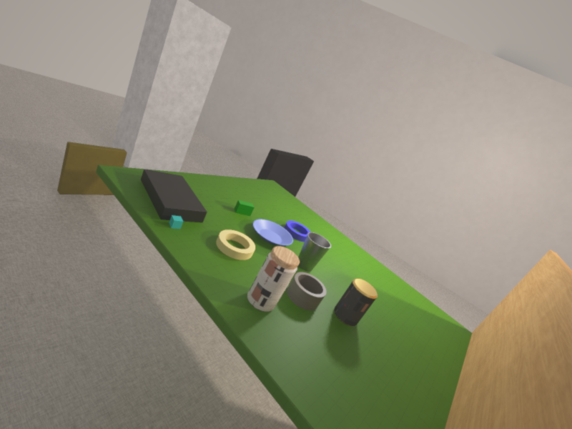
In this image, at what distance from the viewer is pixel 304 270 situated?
97.6 centimetres

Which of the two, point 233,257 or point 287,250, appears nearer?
point 287,250

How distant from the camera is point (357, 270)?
45.58 inches

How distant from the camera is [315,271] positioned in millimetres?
1006

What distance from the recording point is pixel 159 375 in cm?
131.3

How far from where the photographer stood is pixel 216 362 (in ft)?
4.901

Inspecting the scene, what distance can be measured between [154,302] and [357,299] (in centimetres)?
124.3

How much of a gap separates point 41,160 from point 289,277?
8.126 ft

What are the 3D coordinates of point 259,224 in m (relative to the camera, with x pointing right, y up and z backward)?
(-0.094, -0.034, -1.083)

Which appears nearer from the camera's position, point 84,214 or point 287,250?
point 287,250

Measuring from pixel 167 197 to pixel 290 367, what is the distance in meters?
0.570

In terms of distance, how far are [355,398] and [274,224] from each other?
2.066ft

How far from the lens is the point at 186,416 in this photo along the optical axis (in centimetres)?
122.3

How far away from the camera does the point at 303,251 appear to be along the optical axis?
0.965 metres

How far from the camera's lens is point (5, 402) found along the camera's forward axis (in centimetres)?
100.9

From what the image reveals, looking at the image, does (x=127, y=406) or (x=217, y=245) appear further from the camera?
(x=127, y=406)

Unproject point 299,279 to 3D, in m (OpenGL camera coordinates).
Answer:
(0.037, -0.182, -0.859)
